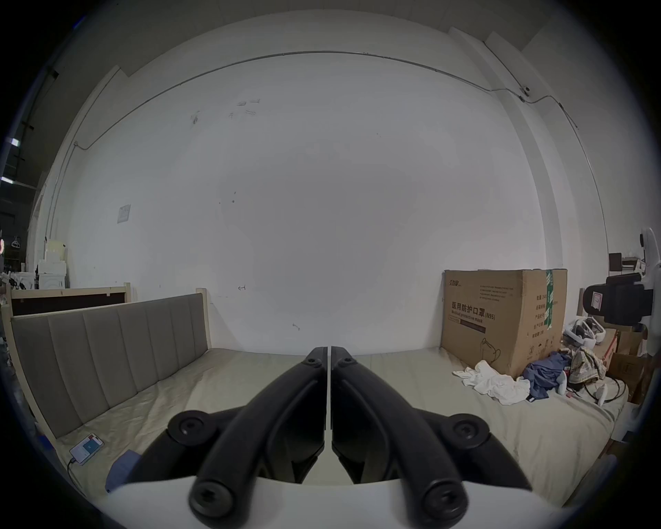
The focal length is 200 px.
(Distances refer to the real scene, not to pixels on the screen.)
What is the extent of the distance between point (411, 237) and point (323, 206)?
56.2cm

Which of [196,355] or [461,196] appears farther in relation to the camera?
[461,196]

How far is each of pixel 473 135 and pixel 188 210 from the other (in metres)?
2.376

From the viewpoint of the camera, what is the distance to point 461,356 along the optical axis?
0.858 m

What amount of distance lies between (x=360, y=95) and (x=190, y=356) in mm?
2130

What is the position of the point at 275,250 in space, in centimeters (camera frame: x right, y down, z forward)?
(-32.2, -8.5, 110.8)

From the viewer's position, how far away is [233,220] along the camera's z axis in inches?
43.66

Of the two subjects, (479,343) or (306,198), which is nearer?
(479,343)

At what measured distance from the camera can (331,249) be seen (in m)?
1.113

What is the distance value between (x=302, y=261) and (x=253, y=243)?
12.62 inches

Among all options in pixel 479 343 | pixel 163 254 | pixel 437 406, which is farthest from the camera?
pixel 163 254

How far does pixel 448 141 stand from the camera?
3.787 ft

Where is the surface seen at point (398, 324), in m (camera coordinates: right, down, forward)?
(0.409, 0.358, 1.107)

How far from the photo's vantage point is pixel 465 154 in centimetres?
115.2

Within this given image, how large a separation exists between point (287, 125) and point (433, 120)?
1.156 meters

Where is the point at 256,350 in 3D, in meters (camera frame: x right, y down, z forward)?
(-0.453, 0.524, 1.082)

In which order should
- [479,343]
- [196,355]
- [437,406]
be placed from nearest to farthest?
[437,406], [479,343], [196,355]

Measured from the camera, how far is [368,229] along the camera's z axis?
1121 millimetres

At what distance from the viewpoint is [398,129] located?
1.151 m

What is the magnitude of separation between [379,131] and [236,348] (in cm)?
174.7

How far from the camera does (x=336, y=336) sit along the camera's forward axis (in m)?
1.095

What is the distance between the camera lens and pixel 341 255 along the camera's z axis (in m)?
1.113

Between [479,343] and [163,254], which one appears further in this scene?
[163,254]
